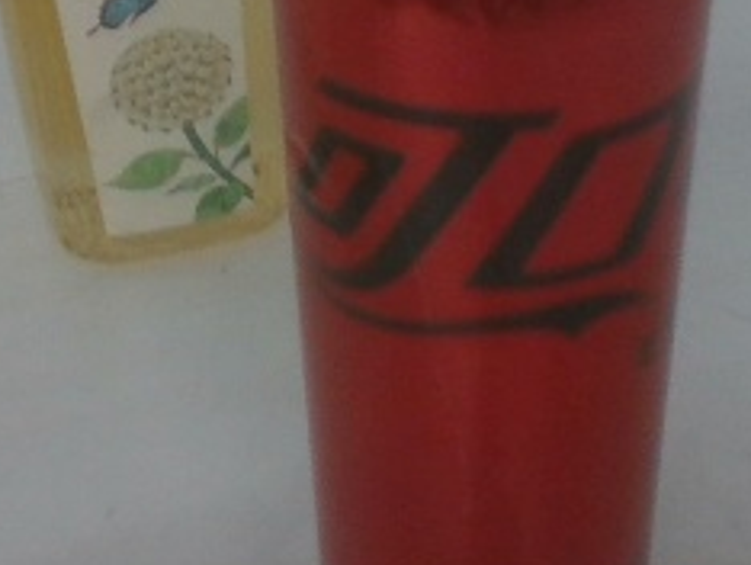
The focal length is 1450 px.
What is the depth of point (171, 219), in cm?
34.7
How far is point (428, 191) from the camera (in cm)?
17.7
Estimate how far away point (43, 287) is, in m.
0.348
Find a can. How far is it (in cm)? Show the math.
Location: (495, 210)
Endpoints: (293, 227), (681, 227)
Apparent size = 681 − 293 = 388 px
True size ≈ 5.2 cm
Distance from the camera = focal length × true size ÷ apparent size = 1450 × 5.2 ÷ 388 = 19.4 cm
